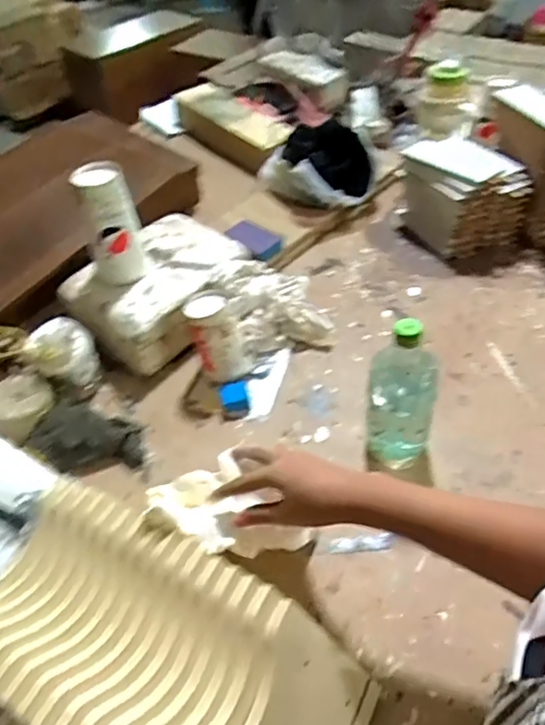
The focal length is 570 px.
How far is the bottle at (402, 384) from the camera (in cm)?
69.3
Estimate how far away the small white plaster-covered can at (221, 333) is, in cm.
85.3
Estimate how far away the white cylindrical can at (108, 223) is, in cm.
88.3
